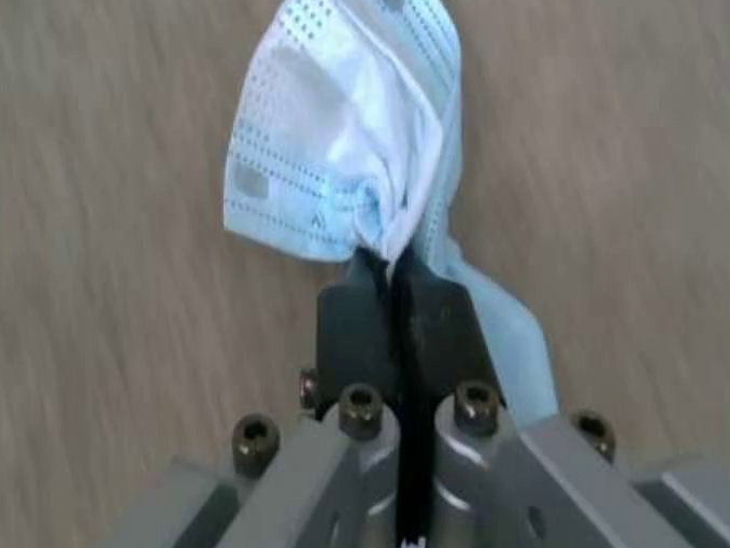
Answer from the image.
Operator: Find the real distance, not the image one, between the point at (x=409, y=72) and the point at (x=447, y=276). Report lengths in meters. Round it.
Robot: roughly 0.04 meters
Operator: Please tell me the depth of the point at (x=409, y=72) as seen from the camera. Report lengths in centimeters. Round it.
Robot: roughly 13 centimeters
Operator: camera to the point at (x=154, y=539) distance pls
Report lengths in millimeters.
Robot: roughly 68 millimeters
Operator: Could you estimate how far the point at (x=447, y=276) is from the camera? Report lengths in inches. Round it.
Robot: roughly 6 inches
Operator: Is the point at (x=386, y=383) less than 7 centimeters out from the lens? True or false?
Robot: false
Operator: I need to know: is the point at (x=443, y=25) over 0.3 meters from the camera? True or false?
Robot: false
